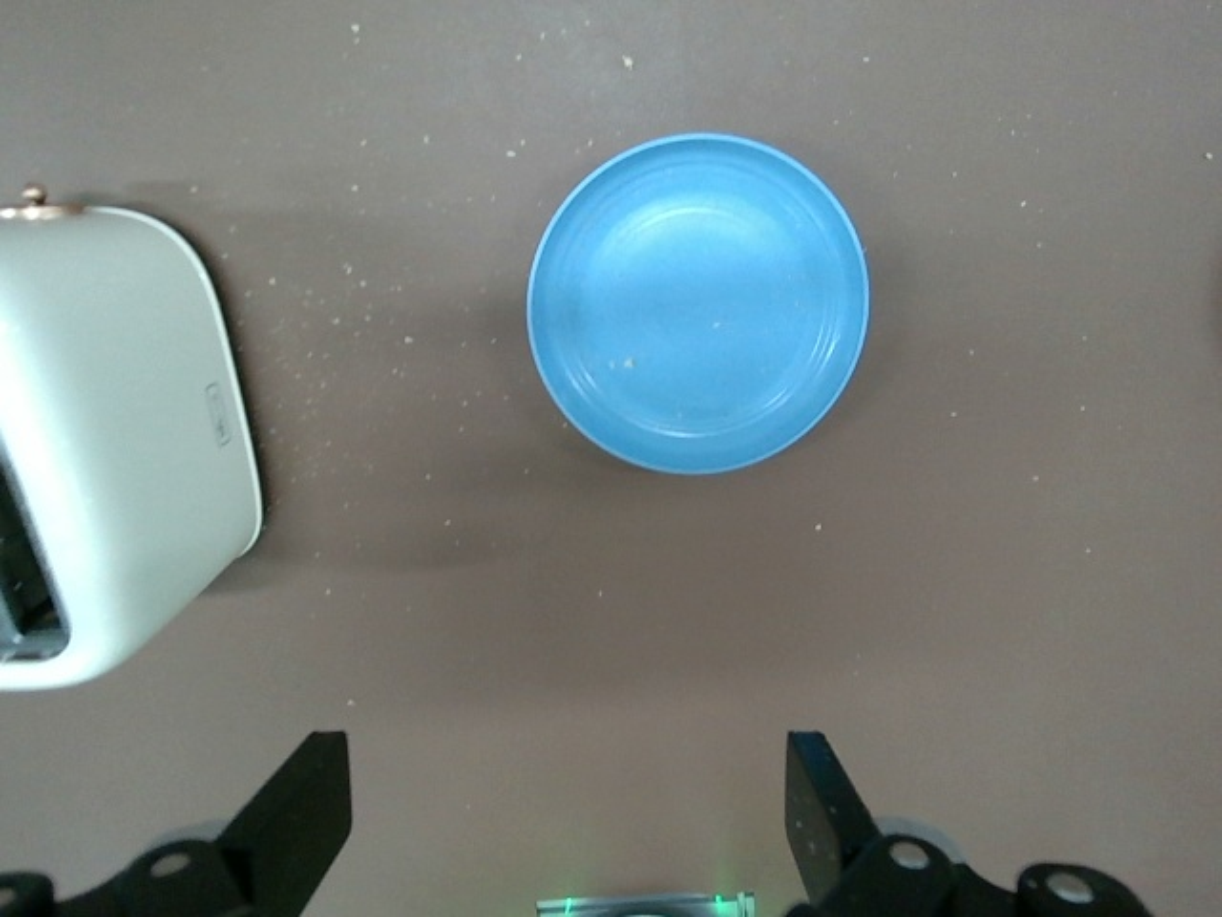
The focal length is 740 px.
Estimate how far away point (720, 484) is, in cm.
50.0
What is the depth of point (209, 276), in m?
0.45
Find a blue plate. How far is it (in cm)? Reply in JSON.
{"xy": [697, 297], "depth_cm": 44.5}
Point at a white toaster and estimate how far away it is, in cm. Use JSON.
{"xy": [128, 478], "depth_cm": 36.3}
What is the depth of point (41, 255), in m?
0.34
